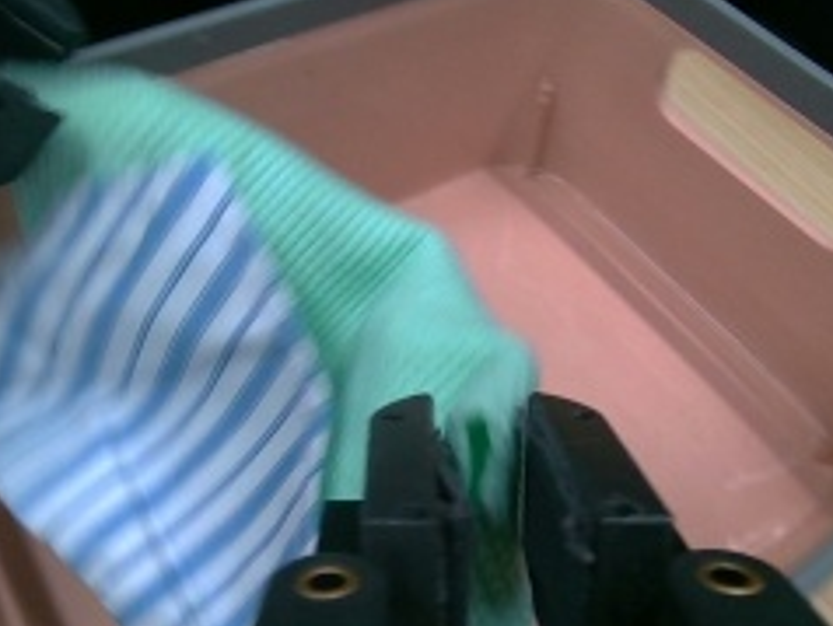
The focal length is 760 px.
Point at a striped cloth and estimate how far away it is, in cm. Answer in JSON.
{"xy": [120, 386], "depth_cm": 13.8}
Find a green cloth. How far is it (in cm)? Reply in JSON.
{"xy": [407, 337], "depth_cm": 12.5}
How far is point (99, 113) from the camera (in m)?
0.131
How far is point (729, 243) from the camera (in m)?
0.245
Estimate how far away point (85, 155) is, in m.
0.129
